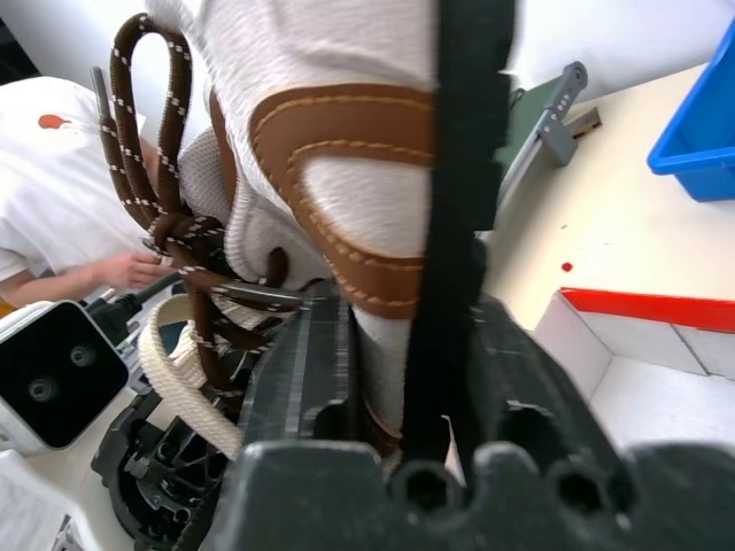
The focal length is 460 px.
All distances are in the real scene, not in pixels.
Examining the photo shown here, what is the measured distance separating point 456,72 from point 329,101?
18mm

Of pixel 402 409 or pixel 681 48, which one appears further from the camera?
pixel 681 48

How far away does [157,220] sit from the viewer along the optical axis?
0.332 feet

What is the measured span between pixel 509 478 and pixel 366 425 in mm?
27

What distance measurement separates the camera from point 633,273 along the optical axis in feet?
1.309

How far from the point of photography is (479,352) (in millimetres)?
71

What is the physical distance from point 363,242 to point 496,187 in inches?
0.88

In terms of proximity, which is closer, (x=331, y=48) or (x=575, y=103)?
(x=331, y=48)

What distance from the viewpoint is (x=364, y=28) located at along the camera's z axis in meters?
0.062

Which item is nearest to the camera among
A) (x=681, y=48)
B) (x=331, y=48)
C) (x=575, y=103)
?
(x=331, y=48)

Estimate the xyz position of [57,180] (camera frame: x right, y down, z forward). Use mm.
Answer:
(-642, -202, 945)

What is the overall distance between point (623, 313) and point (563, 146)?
356mm

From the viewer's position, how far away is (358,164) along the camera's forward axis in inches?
2.51

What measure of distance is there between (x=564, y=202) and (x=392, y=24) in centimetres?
53.6

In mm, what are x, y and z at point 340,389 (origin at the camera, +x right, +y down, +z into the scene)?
(-3, 15, 62)

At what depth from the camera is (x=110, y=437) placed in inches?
6.10

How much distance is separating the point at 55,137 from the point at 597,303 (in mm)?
1088

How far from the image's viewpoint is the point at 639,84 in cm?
59.3

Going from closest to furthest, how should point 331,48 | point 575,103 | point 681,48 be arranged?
point 331,48
point 681,48
point 575,103

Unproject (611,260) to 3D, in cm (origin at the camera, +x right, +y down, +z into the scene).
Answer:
(23.6, -1.6, 42.8)

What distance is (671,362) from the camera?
12.04 inches

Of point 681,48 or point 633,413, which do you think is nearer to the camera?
point 633,413

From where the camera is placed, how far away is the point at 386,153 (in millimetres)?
64
